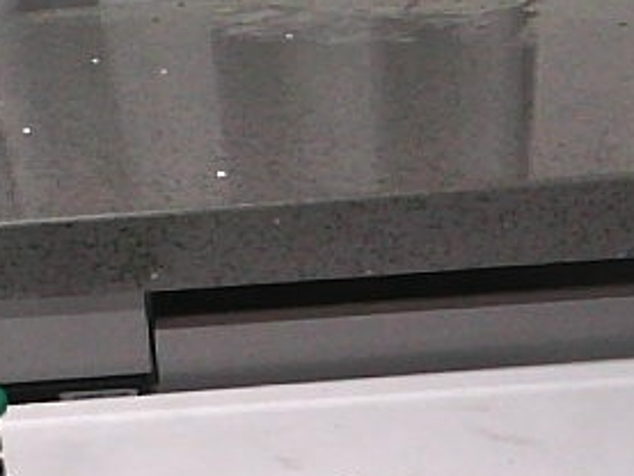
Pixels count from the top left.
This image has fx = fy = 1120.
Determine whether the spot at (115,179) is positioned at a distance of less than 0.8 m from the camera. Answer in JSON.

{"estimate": true}

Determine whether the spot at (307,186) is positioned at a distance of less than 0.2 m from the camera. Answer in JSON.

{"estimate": false}

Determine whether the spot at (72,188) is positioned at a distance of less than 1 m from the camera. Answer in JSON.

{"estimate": true}

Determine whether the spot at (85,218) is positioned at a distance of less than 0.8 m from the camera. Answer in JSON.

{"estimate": true}

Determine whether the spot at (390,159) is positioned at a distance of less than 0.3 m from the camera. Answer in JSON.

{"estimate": false}

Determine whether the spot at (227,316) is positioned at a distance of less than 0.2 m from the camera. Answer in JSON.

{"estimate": false}

